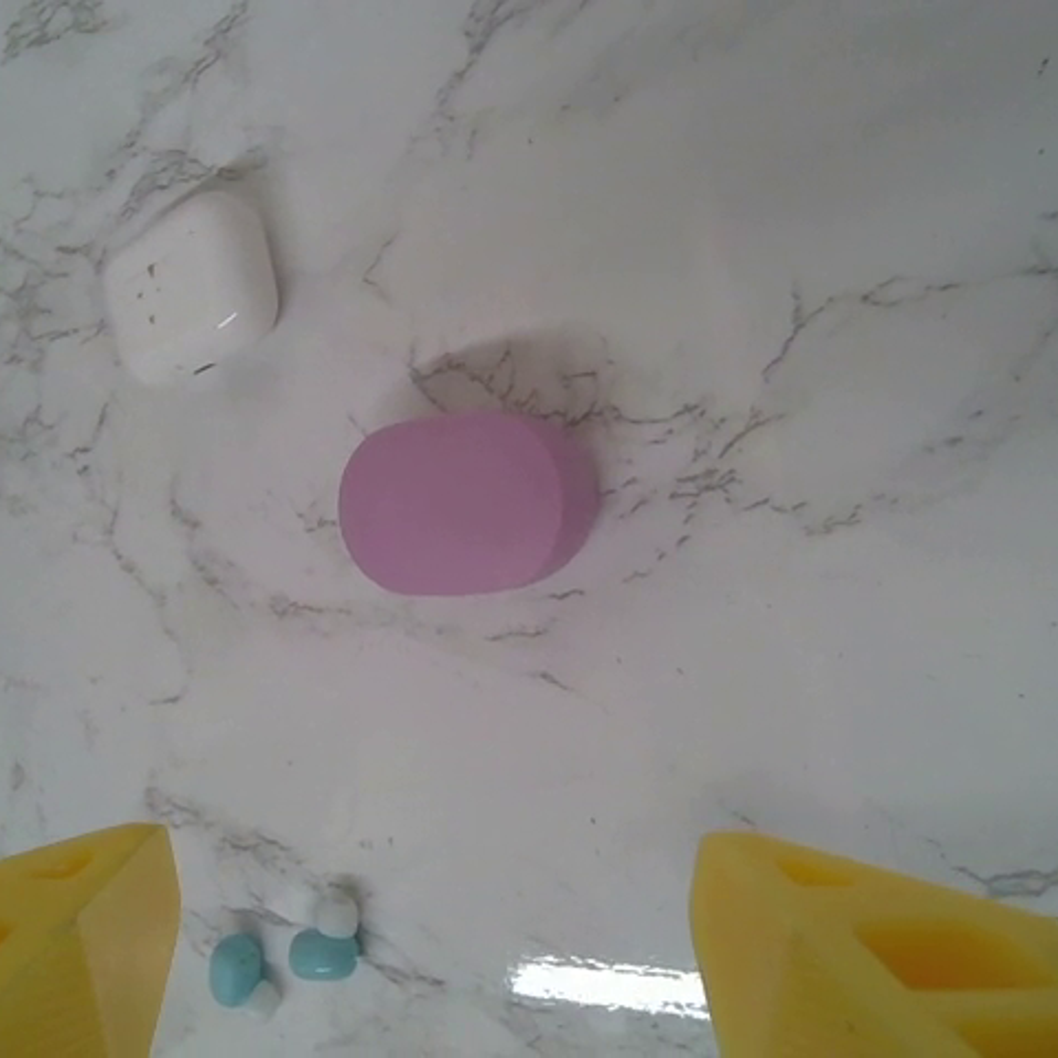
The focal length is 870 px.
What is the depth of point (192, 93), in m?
0.259
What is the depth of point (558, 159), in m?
0.196
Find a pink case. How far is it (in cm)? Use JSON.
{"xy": [463, 503], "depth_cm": 18.7}
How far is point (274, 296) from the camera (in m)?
0.239
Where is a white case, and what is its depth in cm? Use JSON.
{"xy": [186, 287], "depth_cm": 23.7}
